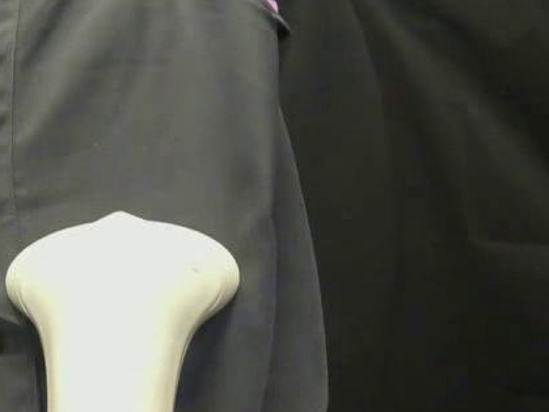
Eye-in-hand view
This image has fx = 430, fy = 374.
In this picture, how far from the camera is the point at [174, 36] in mm? Number only.
251
In this picture, how far from the camera is the point at [203, 147] in mm? Number only.
235
In this picture, how far from the camera is the point at [16, 101] in mm? Number only.
208
In this picture, how far from the camera is the point at [342, 294] in mm? Number only.
1063
In this picture, how far from the camera is the point at [151, 91] in mm? Number only.
238
